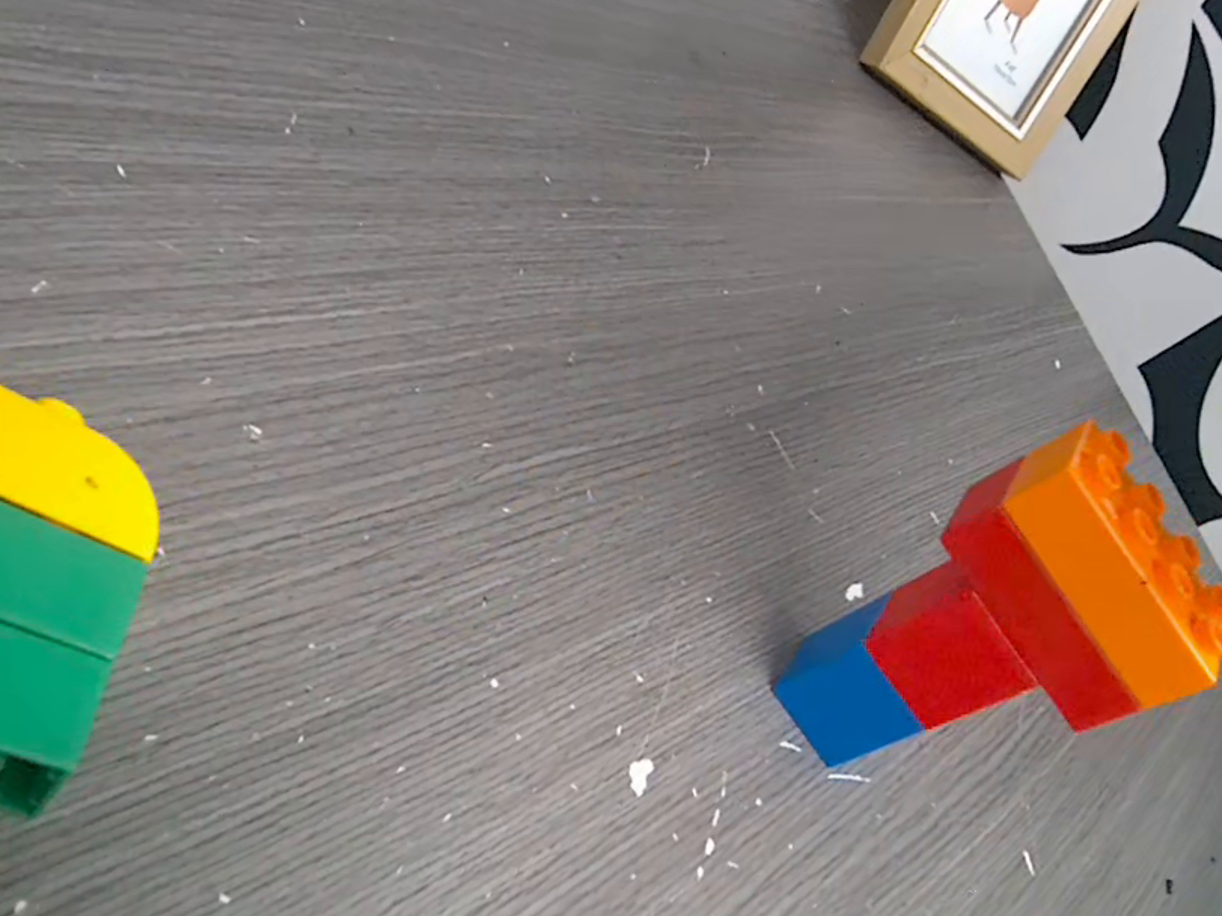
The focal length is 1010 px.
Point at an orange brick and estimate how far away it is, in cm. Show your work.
Position in the image: (1148, 610)
Edges: (1044, 448), (1206, 686)
Size in the image = sqrt((1206 - 1044)^2 + (686 - 448)^2) = 288 px
Actual size: about 6.7 cm
Depth = focal length * actual size / size in the image = 1010 * 6.7 / 288 = 23.5 cm
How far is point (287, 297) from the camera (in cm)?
26.7
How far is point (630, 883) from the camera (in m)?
0.26
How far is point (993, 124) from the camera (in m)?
0.65
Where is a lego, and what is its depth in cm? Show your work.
Position in the image: (937, 642)
Edges: (893, 687), (993, 619)
Size in the image = sqrt((993 - 893)^2 + (687 - 619)^2) = 121 px
Actual size: about 3.4 cm
Depth = focal length * actual size / size in the image = 1010 * 3.4 / 121 = 28.4 cm
